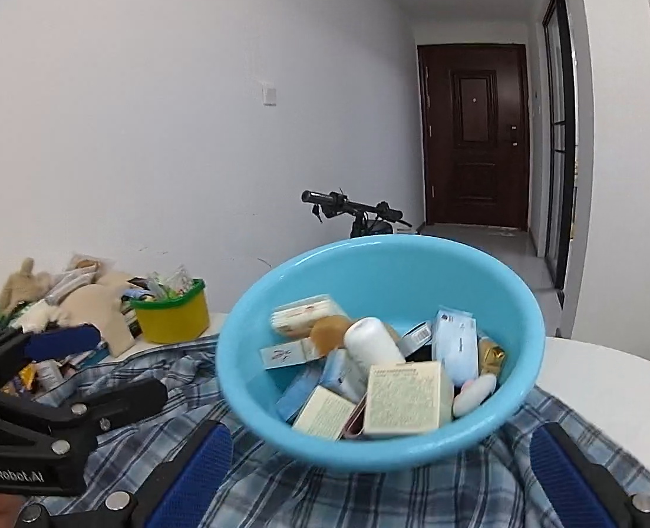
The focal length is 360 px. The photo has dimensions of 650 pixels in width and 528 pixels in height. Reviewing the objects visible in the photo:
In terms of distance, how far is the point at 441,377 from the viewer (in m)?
0.251

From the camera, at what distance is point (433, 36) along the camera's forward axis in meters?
3.419

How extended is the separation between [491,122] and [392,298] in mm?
3856

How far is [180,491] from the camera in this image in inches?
2.85

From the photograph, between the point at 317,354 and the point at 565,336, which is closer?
the point at 317,354

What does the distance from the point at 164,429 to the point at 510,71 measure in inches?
167.43

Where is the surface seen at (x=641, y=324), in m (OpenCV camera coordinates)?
(1.427, 0.219, 1.166)

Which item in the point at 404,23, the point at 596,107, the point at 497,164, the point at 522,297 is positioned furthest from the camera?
the point at 497,164

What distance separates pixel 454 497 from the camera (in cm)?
24.6

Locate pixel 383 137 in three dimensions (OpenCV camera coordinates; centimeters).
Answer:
(42.2, -99.5, 268.5)

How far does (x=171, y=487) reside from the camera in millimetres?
70

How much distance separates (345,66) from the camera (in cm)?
199.2

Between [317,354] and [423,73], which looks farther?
[423,73]

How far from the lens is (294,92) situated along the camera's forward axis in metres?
1.542

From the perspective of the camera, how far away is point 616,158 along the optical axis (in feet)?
3.432

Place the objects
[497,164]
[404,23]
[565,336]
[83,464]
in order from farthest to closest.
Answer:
[497,164]
[404,23]
[565,336]
[83,464]

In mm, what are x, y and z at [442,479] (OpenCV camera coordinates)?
(100, 189, 266)

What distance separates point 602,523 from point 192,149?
3.931 ft

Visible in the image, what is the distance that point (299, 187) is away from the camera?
1658mm

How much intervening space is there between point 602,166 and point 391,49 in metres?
2.283

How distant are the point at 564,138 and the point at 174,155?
234.4 cm

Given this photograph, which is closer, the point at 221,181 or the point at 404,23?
the point at 221,181

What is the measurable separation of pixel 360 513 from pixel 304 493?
55 mm
